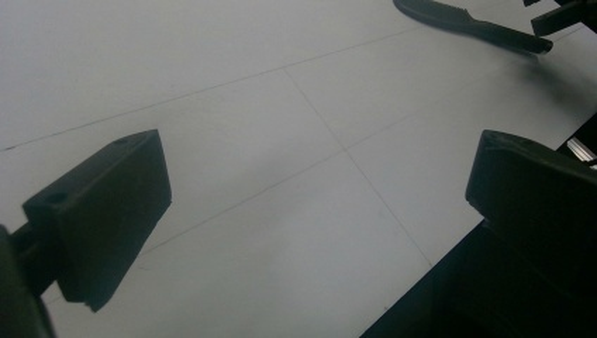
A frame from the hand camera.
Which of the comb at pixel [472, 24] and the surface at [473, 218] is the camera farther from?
The comb at pixel [472, 24] is more distant.
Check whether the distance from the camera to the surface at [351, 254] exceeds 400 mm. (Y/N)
N
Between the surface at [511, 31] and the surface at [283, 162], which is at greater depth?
the surface at [511, 31]
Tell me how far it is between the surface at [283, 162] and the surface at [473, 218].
Somewhere around 164 mm.
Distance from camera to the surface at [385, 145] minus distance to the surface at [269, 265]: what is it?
Roughly 73 mm.
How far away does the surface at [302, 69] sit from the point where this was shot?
The depth is 274 mm.
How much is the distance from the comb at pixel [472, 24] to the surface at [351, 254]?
I'd say 350 mm.
